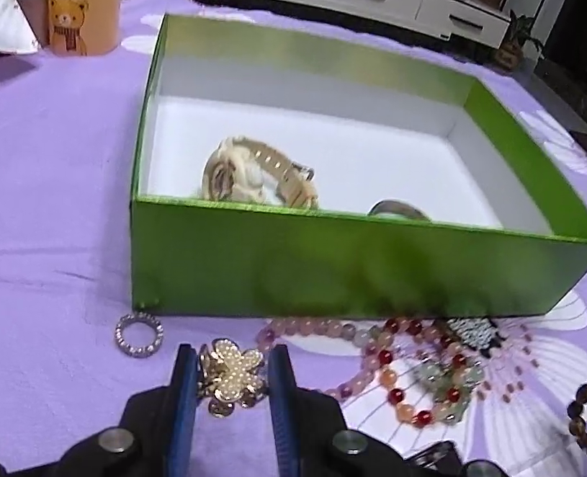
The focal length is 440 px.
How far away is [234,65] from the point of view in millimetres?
324

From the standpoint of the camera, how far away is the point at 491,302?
24.7 centimetres

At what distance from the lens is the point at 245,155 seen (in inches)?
9.08

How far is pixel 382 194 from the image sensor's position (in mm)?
315

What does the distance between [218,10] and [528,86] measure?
2499mm

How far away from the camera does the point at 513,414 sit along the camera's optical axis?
218mm

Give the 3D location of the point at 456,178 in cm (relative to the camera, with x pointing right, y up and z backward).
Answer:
(14.2, 5.2, -36.4)

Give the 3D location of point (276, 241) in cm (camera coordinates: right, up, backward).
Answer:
(-0.7, -0.1, -17.6)

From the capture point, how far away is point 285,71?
0.34 metres

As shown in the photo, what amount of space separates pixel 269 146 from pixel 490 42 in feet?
7.90

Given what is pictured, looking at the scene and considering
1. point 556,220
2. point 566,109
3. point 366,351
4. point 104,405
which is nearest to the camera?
point 104,405

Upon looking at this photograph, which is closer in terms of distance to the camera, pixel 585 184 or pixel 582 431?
pixel 582 431

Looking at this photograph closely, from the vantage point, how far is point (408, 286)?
21.6cm

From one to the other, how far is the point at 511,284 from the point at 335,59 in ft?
0.70

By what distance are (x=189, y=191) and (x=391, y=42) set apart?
1.534 feet

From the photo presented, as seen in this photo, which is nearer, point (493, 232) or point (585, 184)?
point (493, 232)

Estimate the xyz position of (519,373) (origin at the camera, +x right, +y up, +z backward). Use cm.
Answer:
(14.2, -8.1, -23.9)

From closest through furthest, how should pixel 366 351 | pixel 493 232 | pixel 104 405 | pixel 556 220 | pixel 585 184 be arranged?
pixel 104 405, pixel 493 232, pixel 366 351, pixel 556 220, pixel 585 184

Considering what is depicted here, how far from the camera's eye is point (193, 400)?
0.10 m

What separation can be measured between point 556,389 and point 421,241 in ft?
0.51

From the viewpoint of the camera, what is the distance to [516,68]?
2475mm

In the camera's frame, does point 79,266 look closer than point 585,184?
Yes

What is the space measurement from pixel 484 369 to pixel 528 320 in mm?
67
